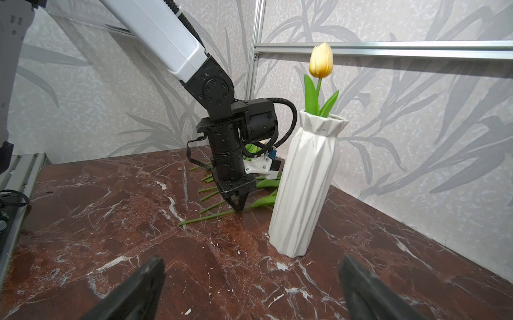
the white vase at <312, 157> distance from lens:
10.6 in
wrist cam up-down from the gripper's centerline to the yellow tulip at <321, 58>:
Up by 3.8 in
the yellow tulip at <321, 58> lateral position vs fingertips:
Right by 4.3 in
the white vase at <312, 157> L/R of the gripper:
Right
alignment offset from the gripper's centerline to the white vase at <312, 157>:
Right by 3.8 in; down by 1.1 in
